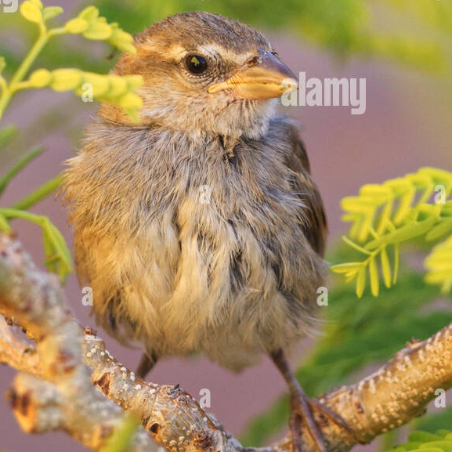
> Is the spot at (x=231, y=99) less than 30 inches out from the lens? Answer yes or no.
Yes.
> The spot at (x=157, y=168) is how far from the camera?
11.8 inches.
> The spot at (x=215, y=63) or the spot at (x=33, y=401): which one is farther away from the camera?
The spot at (x=215, y=63).
